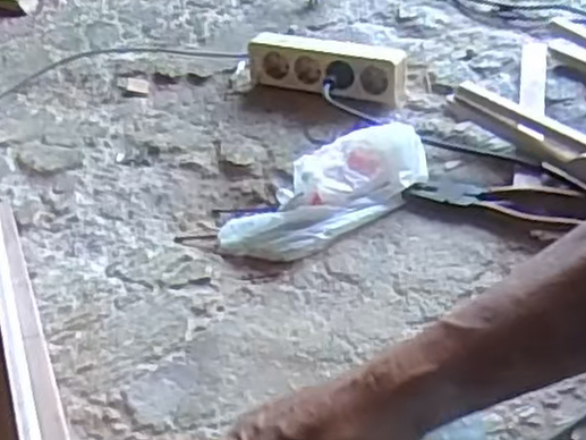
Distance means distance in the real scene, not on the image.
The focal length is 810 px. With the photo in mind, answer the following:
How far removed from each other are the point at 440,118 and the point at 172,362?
432 millimetres

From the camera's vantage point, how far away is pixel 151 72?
109.8 cm

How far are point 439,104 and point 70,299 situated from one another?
1.553 feet

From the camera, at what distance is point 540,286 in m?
0.38

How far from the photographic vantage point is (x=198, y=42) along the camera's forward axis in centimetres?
114.7

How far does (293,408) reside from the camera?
400 millimetres

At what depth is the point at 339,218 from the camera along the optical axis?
0.80 m

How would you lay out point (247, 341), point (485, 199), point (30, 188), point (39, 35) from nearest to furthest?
point (247, 341)
point (485, 199)
point (30, 188)
point (39, 35)

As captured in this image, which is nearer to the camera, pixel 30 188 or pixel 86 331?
pixel 86 331

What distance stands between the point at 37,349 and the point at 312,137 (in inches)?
15.58

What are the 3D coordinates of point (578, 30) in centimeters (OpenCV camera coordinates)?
(36.2, -24.1, 100.9)

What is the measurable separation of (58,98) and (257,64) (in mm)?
270

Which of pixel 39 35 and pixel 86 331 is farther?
pixel 39 35

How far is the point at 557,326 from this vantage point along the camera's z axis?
1.226 ft

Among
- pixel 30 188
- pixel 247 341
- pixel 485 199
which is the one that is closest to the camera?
pixel 247 341

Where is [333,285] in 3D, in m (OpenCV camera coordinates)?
(0.038, 0.060, 0.748)

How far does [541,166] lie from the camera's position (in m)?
0.82

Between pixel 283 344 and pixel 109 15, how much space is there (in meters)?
0.74

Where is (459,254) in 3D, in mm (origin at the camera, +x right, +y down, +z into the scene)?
(157, 32, 760)

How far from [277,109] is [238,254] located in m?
0.26

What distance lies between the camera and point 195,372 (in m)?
0.68

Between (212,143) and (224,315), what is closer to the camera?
(224,315)

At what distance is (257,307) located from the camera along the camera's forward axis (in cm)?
73.4
